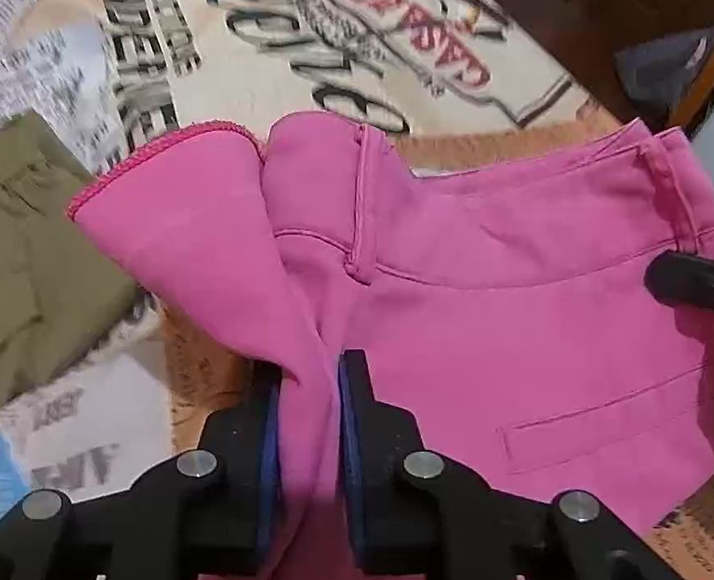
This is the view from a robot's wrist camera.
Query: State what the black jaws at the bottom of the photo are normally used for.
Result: They are used for gripping and holding objects.
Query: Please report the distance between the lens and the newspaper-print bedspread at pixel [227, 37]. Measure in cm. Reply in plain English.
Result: Approximately 34.7 cm.
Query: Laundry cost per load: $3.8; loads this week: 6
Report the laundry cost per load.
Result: The laundry cost per load is $3.8.
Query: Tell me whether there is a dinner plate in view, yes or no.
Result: No, there is no dinner plate in view.
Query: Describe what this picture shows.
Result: A black gripper pinches a pink garment above a surface covered in printed lettering, with an olive-green cloth item off to the left.
